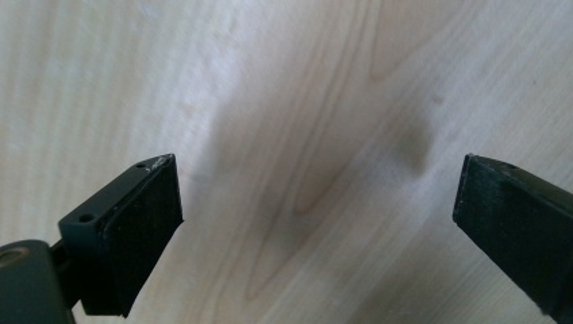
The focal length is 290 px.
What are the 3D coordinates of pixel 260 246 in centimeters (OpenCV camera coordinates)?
(-1.1, 3.6, 12.6)

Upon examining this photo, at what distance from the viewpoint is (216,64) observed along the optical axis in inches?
4.00

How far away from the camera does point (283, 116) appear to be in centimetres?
10.6

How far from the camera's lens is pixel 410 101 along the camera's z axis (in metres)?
0.103

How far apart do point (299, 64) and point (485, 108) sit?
0.222 ft

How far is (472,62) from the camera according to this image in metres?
0.098

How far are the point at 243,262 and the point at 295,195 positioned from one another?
4.1cm

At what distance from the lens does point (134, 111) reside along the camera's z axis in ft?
0.360

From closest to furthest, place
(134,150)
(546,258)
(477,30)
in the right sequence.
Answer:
1. (546,258)
2. (477,30)
3. (134,150)

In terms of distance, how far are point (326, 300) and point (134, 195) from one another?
0.339 ft

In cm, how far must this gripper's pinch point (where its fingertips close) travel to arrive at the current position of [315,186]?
0.4

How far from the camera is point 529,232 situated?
67 millimetres

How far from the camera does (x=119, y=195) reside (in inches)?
2.63

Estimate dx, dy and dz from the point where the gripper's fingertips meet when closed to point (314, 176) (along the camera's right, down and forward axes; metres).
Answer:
(0.001, -0.002, 0.001)

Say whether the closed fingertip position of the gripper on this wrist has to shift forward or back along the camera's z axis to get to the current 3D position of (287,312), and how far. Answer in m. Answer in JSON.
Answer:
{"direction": "forward", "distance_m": 0.026}

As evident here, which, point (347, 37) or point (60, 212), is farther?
point (60, 212)

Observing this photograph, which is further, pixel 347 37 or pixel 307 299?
pixel 307 299

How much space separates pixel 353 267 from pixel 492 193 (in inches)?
2.72

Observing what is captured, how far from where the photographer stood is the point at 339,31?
0.315ft

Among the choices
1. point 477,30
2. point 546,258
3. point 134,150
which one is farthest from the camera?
point 134,150

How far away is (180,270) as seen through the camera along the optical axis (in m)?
0.135

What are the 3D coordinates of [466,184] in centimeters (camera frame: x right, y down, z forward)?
(5.3, 0.7, 8.6)

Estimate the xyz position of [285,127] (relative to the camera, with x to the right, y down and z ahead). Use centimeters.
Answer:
(0.0, -1.3, 10.8)

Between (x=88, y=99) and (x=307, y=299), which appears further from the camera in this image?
(x=307, y=299)

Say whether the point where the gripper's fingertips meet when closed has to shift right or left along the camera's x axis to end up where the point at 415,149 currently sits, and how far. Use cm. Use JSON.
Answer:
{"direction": "right", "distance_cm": 3.8}

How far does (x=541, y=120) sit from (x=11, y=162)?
8.15 inches

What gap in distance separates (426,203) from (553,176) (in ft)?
0.155
